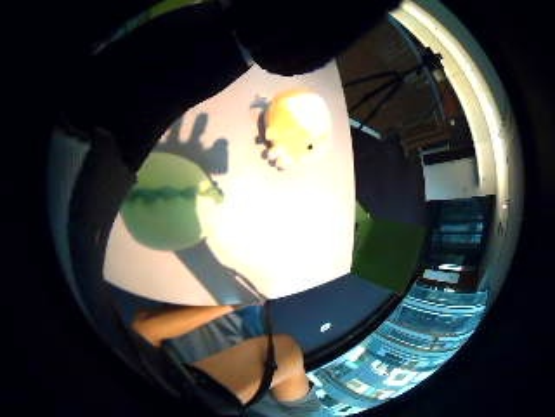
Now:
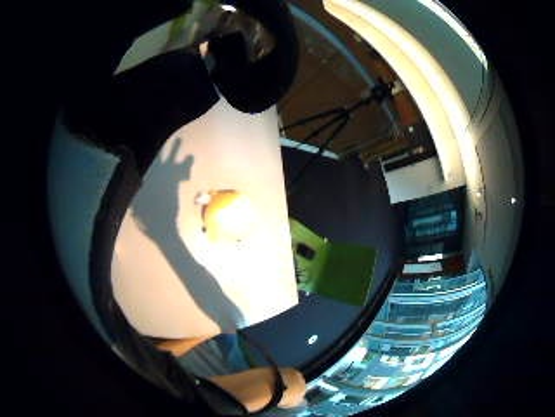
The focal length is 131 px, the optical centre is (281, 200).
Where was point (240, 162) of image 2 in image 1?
[302, 82]
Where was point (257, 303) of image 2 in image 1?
[307, 258]
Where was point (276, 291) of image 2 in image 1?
[332, 245]
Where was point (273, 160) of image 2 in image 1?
[335, 93]
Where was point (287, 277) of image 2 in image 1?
[345, 229]
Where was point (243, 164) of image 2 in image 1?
[306, 85]
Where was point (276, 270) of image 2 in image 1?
[336, 215]
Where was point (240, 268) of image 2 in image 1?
[296, 199]
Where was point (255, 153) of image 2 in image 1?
[317, 81]
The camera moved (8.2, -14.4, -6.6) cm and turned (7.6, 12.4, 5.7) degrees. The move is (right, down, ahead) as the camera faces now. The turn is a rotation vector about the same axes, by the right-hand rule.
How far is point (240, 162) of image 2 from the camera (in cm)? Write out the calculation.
In image 1: (302, 82)
Lens distortion: too large to triangulate
Depth by eye ≈ 34.9 cm
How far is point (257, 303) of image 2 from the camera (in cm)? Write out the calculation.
In image 1: (307, 258)
Lens distortion: too large to triangulate
Depth by eye ≈ 31.1 cm
